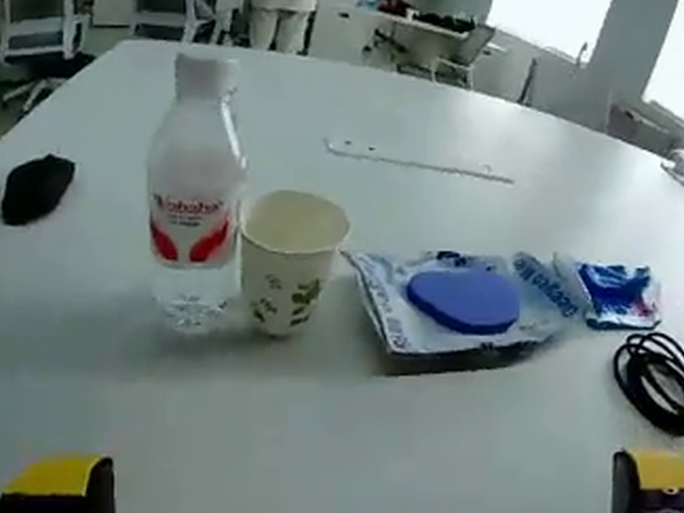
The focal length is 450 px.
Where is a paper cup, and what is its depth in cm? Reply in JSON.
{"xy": [294, 231], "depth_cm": 30.0}
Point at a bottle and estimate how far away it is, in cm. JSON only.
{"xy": [195, 163], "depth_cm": 21.0}
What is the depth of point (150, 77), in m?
0.686
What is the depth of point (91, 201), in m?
0.363
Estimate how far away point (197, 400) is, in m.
0.244
